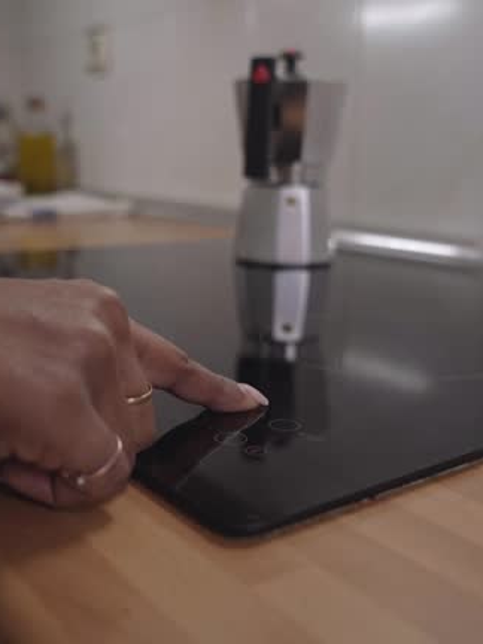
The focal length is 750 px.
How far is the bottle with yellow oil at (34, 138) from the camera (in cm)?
176.4
